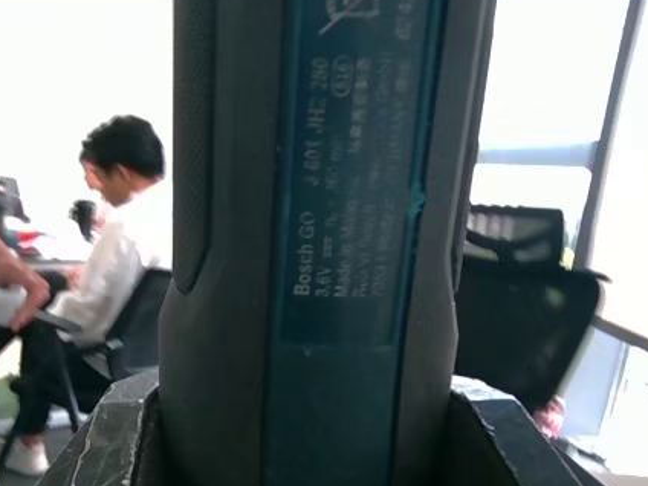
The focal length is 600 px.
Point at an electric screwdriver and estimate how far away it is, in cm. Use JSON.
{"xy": [332, 69], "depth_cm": 5.8}
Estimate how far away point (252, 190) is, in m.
0.061
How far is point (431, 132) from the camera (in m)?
0.061
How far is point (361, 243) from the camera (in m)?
0.062
